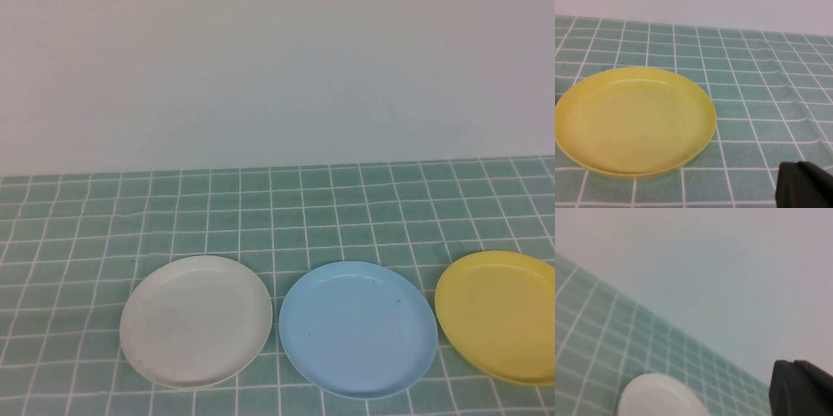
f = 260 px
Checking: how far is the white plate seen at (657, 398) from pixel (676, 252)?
Roughly 29.5 centimetres in a straight line.
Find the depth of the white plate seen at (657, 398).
Roughly 41.6 centimetres from the viewpoint.
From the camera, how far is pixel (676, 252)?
I'd estimate 54.9 centimetres.
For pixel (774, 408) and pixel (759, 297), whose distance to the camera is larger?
Pixel (759, 297), I'd say.
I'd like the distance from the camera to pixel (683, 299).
The depth is 60.0 centimetres.
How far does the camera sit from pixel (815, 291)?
60.1 centimetres, roughly.
